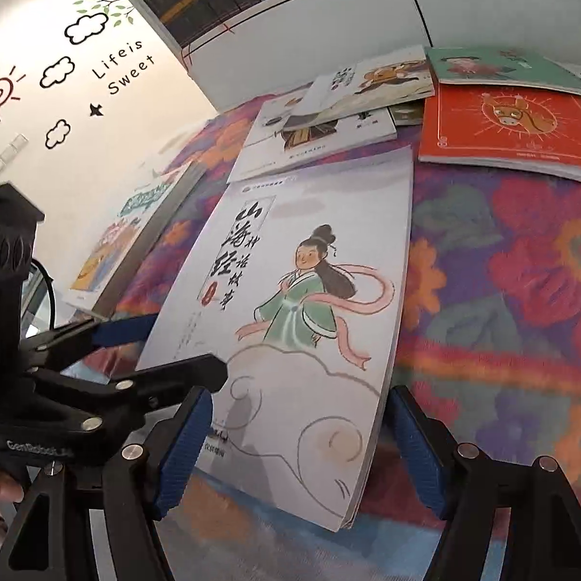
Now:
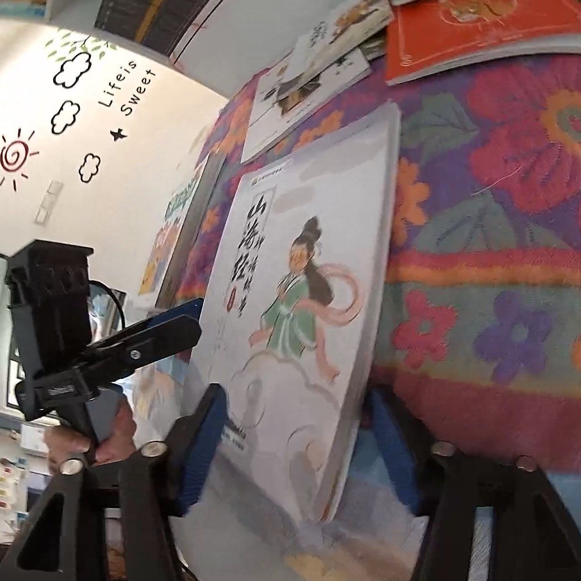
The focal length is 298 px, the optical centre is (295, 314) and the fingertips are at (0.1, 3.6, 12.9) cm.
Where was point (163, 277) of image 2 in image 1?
[108, 278]
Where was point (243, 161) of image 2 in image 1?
[230, 180]
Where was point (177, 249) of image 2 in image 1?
[131, 251]
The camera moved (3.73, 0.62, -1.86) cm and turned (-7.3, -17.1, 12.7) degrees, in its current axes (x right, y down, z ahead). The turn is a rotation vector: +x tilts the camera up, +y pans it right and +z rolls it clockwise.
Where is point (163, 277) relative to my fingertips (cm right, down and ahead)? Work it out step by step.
In image 1: (108, 278)
Lens distortion: too large to triangulate
Estimated depth ≈ 31.3 cm
Right of the camera ≈ -15.0 cm
Down from the camera ≈ -4.2 cm
From the fingertips = (right, down, depth) − fingertips = (-15.0, -4.2, 31.3) − (0.1, 3.6, 12.9) = (-15.1, -7.8, 18.4) cm
Between the fingers? no
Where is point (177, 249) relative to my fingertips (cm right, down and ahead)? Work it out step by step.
In image 1: (131, 251)
Lens distortion: too large to triangulate
Estimated depth ≈ 31.7 cm
Right of the camera ≈ -13.6 cm
Down from the camera ≈ -7.4 cm
From the fingertips = (right, down, depth) − fingertips = (-13.6, -7.4, 31.7) − (0.1, 3.6, 12.9) = (-13.7, -11.0, 18.8) cm
Between the fingers? no
